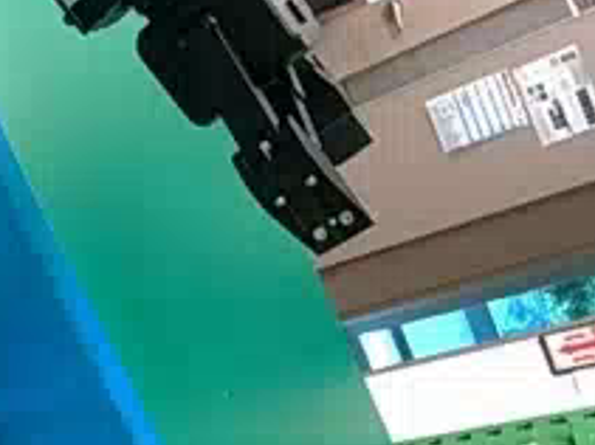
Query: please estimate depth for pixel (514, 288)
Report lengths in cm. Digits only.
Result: 353.1
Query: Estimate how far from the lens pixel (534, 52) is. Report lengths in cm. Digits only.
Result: 224.4
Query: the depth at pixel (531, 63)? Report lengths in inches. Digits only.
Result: 88.8
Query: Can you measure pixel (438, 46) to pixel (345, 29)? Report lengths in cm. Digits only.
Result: 35.3
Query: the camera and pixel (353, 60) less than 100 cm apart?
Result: no
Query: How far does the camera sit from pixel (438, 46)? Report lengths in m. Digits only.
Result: 2.402
